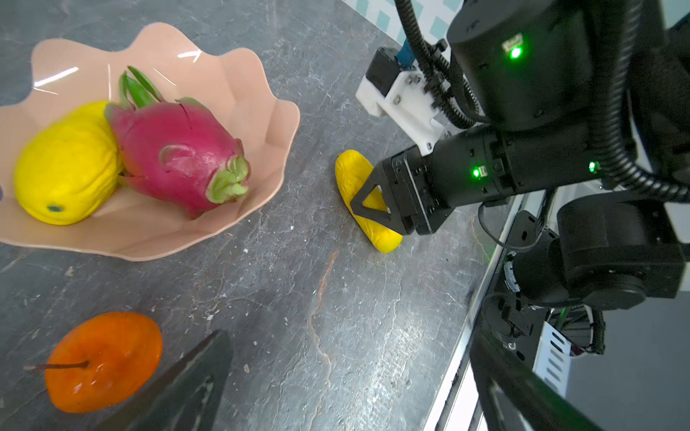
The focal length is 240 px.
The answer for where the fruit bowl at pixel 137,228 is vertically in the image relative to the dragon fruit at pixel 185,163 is down.
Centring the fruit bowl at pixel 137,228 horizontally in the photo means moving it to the right.
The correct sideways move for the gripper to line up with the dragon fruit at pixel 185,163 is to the left.
